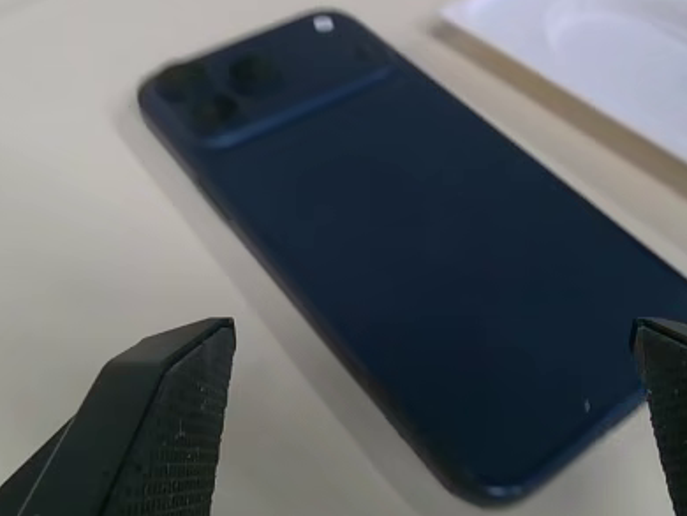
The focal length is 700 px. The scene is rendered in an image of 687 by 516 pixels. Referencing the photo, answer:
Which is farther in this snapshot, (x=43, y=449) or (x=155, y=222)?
(x=155, y=222)

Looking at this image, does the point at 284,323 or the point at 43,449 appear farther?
the point at 284,323

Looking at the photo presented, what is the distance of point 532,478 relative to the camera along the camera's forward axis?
123 millimetres

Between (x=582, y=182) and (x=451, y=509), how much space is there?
0.345 ft

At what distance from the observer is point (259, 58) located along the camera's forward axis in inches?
8.35

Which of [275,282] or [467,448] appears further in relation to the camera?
[275,282]

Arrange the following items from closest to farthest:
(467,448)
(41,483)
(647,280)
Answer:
(41,483) < (467,448) < (647,280)

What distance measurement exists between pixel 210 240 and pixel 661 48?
163 mm

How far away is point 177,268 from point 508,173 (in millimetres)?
89

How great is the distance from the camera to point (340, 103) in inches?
7.98

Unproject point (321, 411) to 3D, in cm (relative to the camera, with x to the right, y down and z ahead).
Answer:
(-0.5, 3.3, 14.9)

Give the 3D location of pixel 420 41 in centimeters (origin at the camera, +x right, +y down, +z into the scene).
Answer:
(2.6, -7.4, 24.0)

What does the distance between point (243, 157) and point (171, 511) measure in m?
0.124

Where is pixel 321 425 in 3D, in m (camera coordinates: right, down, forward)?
(-0.005, 0.035, 0.146)

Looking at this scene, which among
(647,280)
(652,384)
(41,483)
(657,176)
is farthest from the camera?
(657,176)

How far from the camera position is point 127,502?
64mm

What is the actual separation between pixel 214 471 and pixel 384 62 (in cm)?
14.8

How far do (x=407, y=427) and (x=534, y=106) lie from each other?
0.402 feet

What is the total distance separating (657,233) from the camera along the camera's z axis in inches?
7.14

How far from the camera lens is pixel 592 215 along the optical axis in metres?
0.171

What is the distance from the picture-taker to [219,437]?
0.321 ft

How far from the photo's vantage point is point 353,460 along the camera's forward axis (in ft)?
0.460

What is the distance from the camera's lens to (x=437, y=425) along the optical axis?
0.133 m
